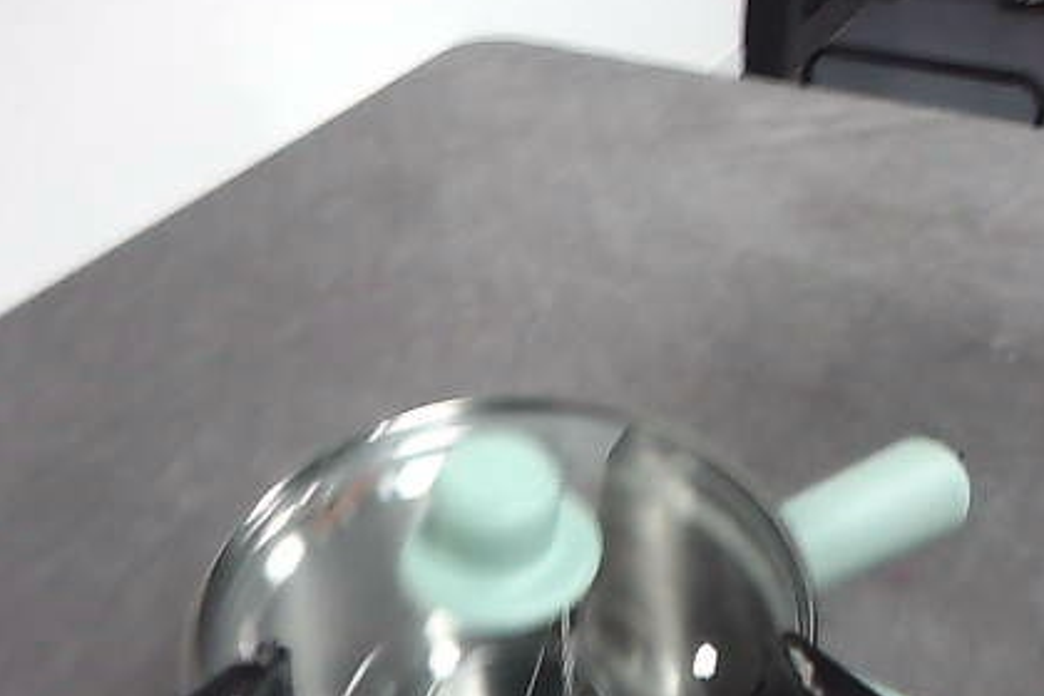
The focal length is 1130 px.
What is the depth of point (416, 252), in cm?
71.3
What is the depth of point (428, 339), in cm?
63.8
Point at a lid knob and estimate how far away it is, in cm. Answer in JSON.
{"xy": [503, 550], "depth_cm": 26.4}
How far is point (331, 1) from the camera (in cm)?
84.0
